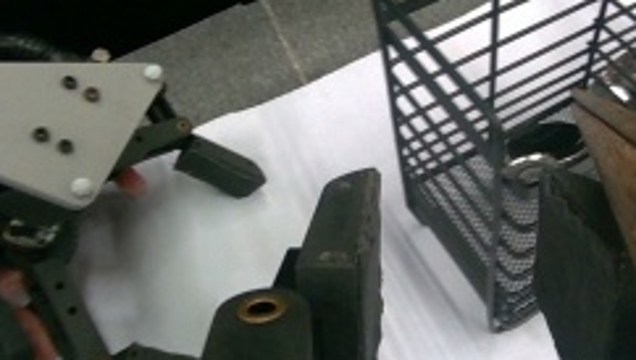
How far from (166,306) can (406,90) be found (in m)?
0.162

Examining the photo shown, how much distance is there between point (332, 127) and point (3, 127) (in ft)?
0.579

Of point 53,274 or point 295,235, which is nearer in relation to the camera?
point 53,274

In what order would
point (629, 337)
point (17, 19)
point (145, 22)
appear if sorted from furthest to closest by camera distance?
point (145, 22) > point (17, 19) > point (629, 337)

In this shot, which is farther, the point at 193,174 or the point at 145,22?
the point at 145,22

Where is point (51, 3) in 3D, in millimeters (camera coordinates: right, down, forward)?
(-474, -319, 1119)

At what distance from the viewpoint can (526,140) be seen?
28.1 centimetres

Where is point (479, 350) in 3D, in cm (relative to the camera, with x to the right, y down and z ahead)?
(7.0, 7.4, 23.9)

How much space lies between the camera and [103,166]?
0.192 meters

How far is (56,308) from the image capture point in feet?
0.727

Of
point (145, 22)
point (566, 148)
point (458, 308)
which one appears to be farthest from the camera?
point (145, 22)

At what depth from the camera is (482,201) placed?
0.273 m

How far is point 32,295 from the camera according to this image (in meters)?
0.234

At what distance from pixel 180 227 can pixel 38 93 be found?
132mm

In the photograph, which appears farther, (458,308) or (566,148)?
(566,148)

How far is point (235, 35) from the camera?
133.3 centimetres

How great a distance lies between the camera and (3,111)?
0.587 feet

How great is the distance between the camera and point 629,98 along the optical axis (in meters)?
0.240

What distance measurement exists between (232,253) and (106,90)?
116mm

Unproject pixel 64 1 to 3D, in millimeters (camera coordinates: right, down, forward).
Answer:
(-452, -325, 1119)

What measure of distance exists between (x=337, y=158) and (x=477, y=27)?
129 mm

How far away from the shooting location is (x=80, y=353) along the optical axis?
21.9cm

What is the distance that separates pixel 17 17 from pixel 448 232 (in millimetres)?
1096
